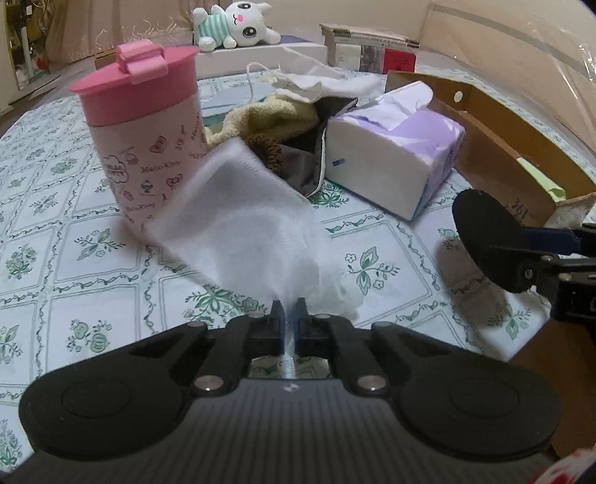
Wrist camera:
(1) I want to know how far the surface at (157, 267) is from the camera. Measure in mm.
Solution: The surface at (157, 267) sits about 190 millimetres away.
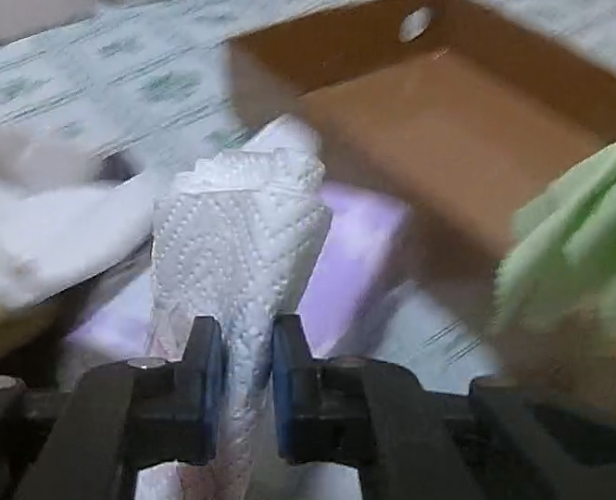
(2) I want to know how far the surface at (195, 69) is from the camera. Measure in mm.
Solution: The surface at (195, 69) sits about 544 millimetres away.
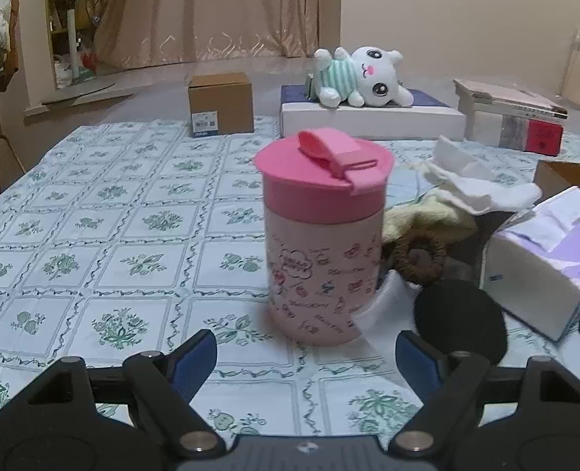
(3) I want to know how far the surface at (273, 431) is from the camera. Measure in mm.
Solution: The surface at (273, 431) sits about 209 millimetres away.
